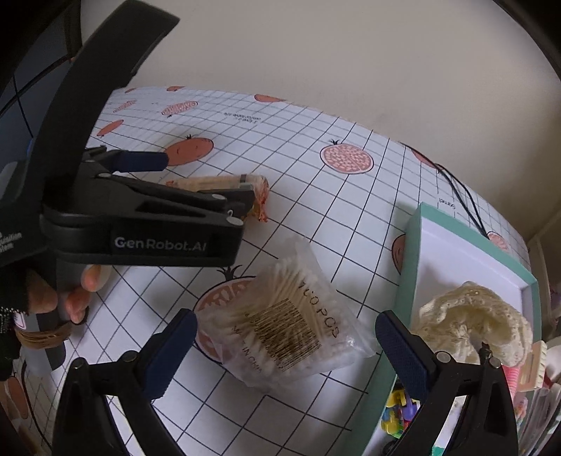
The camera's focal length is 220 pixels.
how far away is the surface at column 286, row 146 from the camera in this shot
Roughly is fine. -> The depth is 24 centimeters.
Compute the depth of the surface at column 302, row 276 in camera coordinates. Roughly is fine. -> Maybe 13 centimeters.
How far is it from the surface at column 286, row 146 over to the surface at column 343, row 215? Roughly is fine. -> It comes to 12 centimeters.
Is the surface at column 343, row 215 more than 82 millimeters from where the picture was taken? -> Yes
